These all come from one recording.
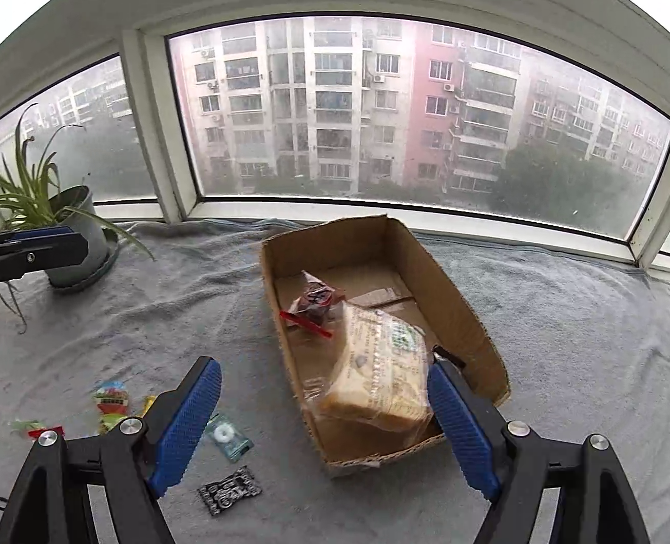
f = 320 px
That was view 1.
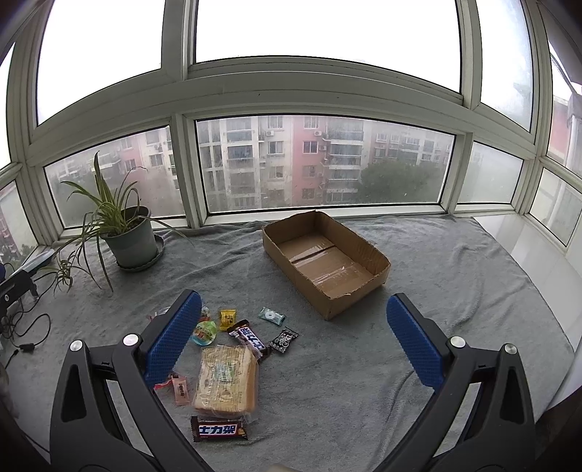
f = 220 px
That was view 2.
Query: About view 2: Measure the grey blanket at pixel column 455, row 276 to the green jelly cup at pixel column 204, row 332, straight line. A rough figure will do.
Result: 22 inches.
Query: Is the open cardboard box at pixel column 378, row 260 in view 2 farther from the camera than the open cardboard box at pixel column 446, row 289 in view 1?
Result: Yep.
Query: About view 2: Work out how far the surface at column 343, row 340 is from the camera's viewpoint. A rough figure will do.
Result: 13 inches.
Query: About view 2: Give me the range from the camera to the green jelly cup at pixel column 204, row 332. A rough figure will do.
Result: 13 inches.
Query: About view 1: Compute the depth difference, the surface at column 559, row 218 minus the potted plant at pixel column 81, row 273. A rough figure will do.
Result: 3 inches.
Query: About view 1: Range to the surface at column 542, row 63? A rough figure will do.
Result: 11 inches.
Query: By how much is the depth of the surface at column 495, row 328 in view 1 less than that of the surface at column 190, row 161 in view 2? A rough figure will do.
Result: 7 inches.
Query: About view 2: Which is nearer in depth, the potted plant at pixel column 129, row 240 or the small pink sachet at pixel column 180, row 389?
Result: The small pink sachet.
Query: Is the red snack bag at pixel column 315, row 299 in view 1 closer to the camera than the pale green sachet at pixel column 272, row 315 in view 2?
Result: Yep.
